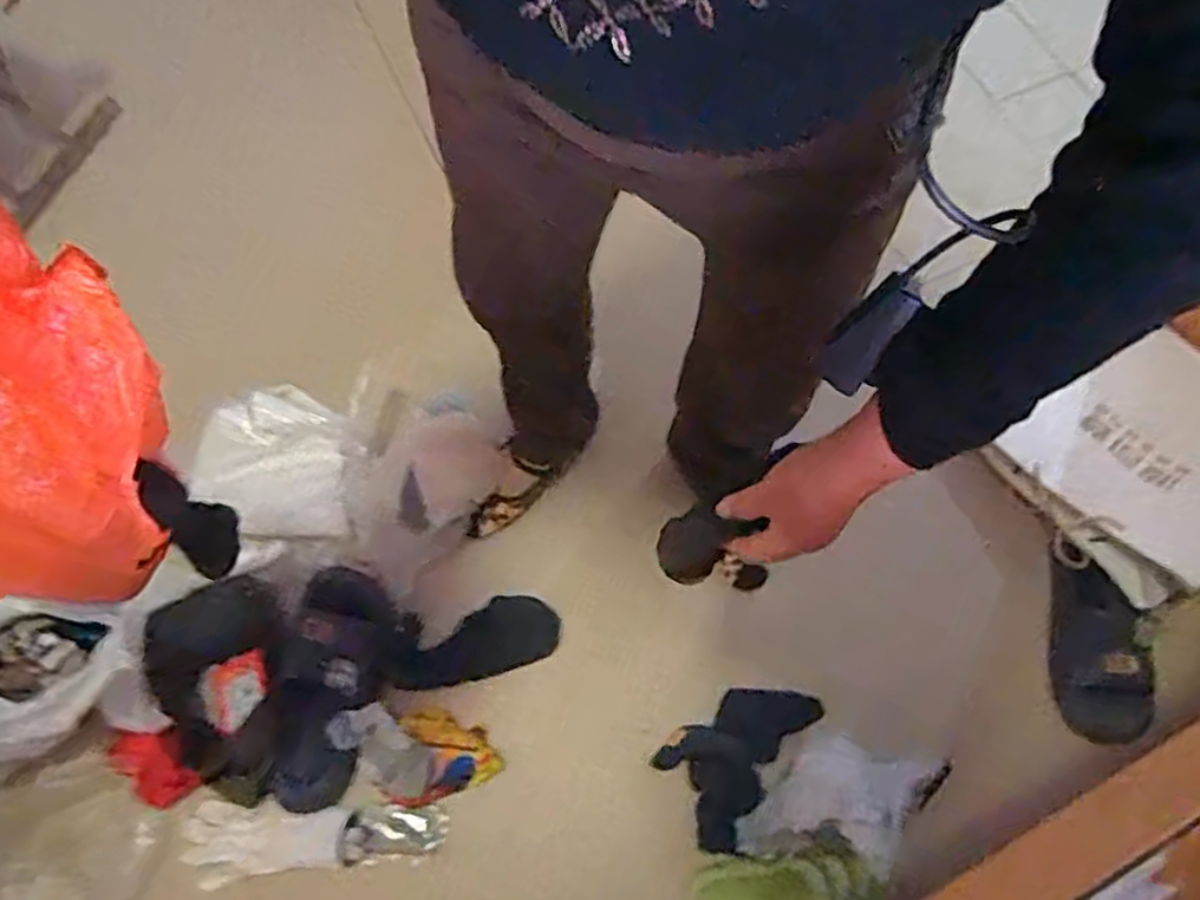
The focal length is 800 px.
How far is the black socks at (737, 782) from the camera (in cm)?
99.4
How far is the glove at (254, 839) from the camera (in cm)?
95.2
